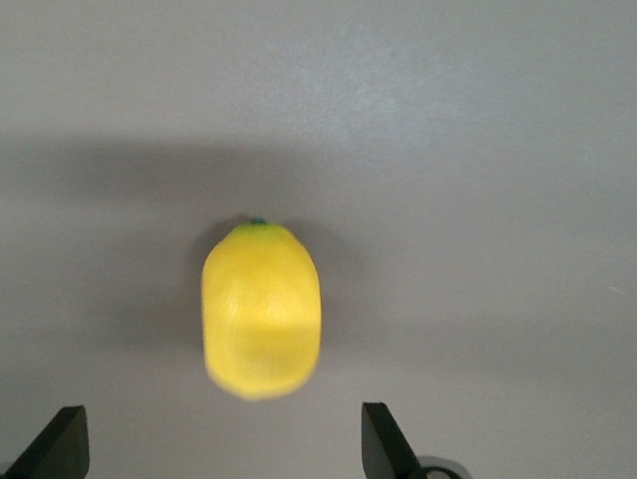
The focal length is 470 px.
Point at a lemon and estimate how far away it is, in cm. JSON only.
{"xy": [261, 303], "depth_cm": 20.6}
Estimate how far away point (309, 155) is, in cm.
23.8
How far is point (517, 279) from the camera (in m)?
0.25
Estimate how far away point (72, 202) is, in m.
0.25
